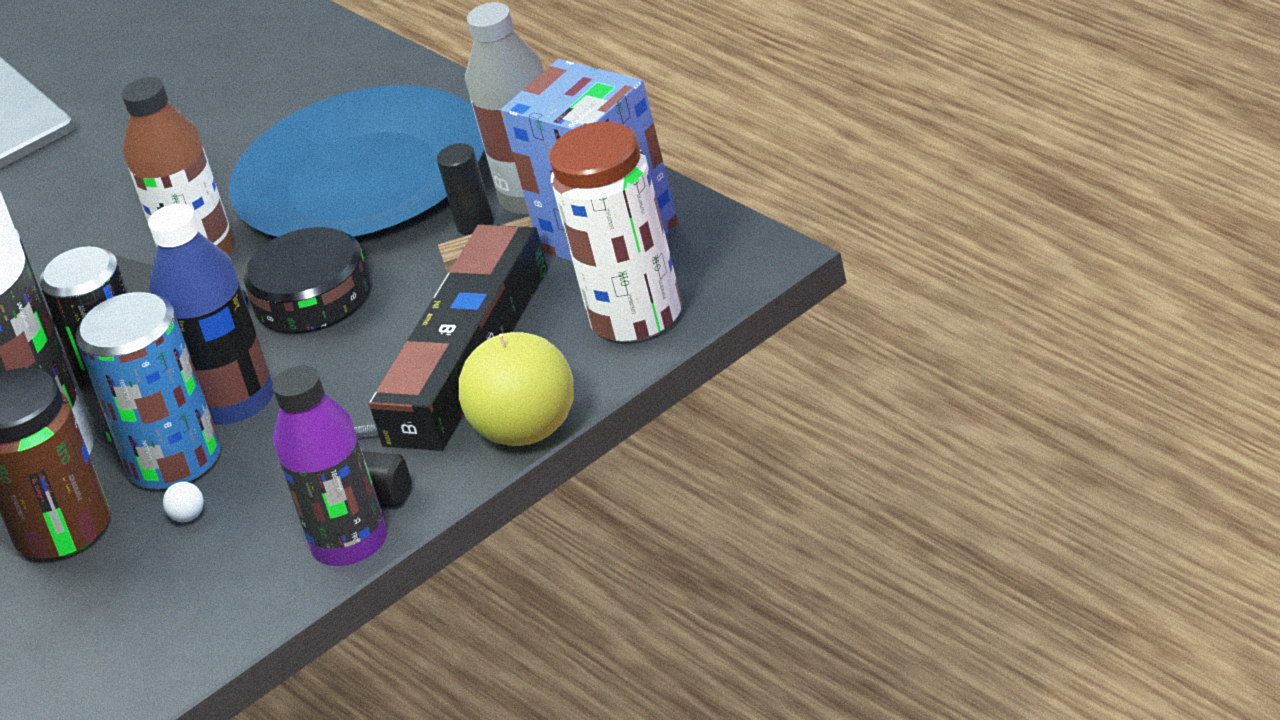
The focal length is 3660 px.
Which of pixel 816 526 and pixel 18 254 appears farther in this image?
pixel 816 526

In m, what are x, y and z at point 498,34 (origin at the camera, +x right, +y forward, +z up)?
(-0.098, 2.537, 0.225)

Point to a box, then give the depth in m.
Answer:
(454, 333), 2.449 m

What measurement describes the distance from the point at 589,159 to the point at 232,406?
1.002ft

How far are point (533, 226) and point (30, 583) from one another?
43.5 centimetres

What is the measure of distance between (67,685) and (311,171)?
54.4 cm

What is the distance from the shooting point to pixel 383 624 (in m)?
3.33

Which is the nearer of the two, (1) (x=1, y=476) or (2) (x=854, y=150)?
(1) (x=1, y=476)

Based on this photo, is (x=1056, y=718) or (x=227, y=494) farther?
(x=1056, y=718)

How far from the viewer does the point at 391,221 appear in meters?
2.61

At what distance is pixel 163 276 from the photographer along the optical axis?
7.958 ft

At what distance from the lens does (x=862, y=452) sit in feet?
11.09

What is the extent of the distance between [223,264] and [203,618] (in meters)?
0.25

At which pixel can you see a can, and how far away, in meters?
(307, 280), 2.540 meters

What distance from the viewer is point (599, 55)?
4.01 metres

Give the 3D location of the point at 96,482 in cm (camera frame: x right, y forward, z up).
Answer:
(-35.7, 240.4, -8.0)

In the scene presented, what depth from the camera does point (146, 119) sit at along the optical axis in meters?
2.58

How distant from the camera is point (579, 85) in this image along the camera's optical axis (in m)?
2.50

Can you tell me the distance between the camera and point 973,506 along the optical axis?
10.784 feet
